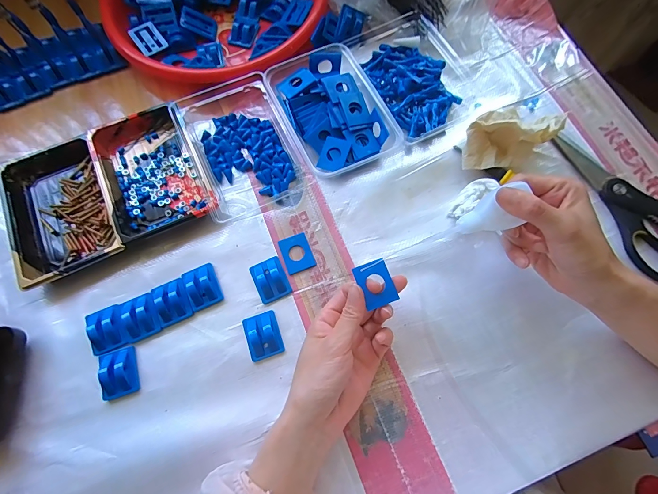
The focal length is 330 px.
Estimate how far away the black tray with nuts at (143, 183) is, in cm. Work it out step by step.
Edges: (128, 117), (168, 228)
True size ~ 13.6 cm
Size in pixels = sqrt((168 - 128)**2 + (228 - 117)**2) = 118 px
Depth = focal length * true size / size in pixels = 330 * 13.6 / 118 = 38.0 cm
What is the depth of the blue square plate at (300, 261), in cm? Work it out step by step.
Edges: (290, 236), (303, 270)
True size ~ 4.1 cm
Size in pixels = sqrt((303 - 290)**2 + (270 - 236)**2) = 36 px
Depth = focal length * true size / size in pixels = 330 * 4.1 / 36 = 37.6 cm
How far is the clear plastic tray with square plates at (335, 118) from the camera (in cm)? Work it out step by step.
Edges: (306, 55), (363, 166)
True size ~ 15.1 cm
Size in pixels = sqrt((363 - 306)**2 + (166 - 55)**2) = 125 px
Depth = focal length * true size / size in pixels = 330 * 15.1 / 125 = 39.9 cm
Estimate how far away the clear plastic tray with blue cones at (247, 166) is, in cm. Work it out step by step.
Edges: (217, 86), (267, 211)
True size ~ 16.2 cm
Size in pixels = sqrt((267 - 217)**2 + (211 - 86)**2) = 135 px
Depth = focal length * true size / size in pixels = 330 * 16.2 / 135 = 39.6 cm
